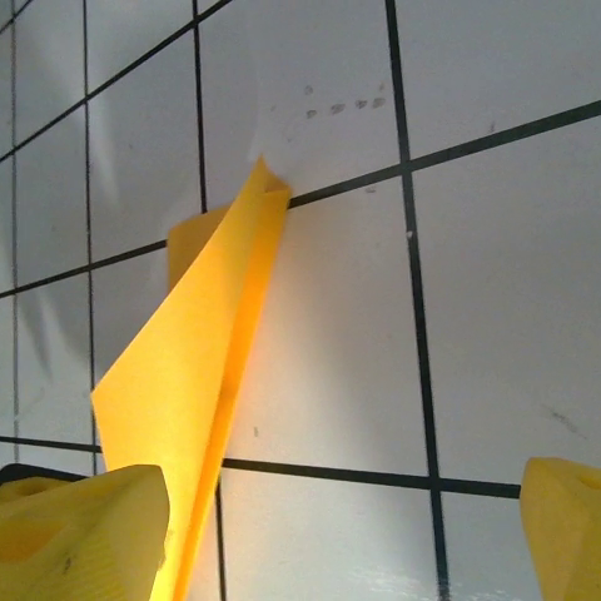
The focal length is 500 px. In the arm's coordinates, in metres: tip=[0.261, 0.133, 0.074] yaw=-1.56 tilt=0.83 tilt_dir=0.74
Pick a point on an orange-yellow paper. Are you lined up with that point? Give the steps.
Orange-yellow paper: pixel (164, 401)
Spot straight below the gripper: (470, 441)
Error right in the image ≈ -0.088 m
Error up in the image ≈ 0.012 m
Image right, in the arm's axes = (cos(yaw), sin(yaw)) = (cos(-1.56), sin(-1.56)) = (0.011, -1.000)
Image up, in the arm's axes = (-sin(yaw), cos(yaw)) = (1.000, 0.011)
Move = error right × image right + error up × image up = -0.088 × (0.011, -1.000) + 0.012 × (1.000, 0.011) = (0.011, 0.088) m
Target = tip + move = (0.261, 0.133) + (0.011, 0.088) = (0.272, 0.221) m
Distance to move = √(0.011² + 0.088²) = 0.089 m
Lined up (within 0.02 m)? 0.089 ≥ 0.02, so no
